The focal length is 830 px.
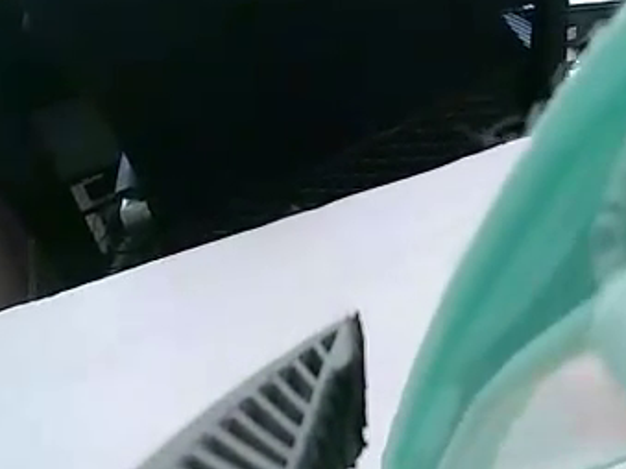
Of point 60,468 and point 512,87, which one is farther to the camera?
point 512,87

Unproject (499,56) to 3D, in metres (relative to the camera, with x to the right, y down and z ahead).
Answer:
(0.191, -0.183, 0.833)

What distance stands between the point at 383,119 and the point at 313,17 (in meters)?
0.14

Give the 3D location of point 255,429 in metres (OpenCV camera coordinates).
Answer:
(-0.007, 0.024, 0.106)

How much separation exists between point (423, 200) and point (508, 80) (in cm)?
36.8

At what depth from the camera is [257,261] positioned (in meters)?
0.54

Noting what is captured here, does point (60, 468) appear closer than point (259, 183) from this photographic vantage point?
Yes

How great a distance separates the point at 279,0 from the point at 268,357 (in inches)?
15.21

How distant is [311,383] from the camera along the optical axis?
4.45 inches

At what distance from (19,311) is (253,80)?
0.32 metres

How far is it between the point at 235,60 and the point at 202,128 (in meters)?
0.08

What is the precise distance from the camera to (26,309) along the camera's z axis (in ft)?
1.83

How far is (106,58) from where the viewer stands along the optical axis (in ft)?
2.45

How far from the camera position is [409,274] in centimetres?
47.9

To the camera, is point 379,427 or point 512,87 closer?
point 379,427

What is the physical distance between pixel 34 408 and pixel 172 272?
0.12 meters

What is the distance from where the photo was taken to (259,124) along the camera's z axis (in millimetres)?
812

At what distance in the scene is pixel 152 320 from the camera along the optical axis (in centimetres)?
51.2

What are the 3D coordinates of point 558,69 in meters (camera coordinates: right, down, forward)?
(0.262, -0.177, 0.863)

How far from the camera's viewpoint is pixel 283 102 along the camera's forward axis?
0.80 meters

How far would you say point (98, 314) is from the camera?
533mm
